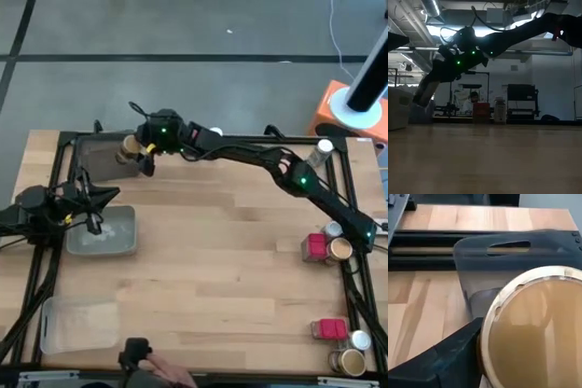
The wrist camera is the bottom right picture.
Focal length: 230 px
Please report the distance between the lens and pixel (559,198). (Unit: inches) 97.7 in
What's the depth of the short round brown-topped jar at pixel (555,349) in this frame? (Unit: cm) 8.0 cm
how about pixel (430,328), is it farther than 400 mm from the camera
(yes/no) no
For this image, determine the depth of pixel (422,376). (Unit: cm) 6.0 cm
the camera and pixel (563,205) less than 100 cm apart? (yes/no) no
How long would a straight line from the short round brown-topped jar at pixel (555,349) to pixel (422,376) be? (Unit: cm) 4.4 cm
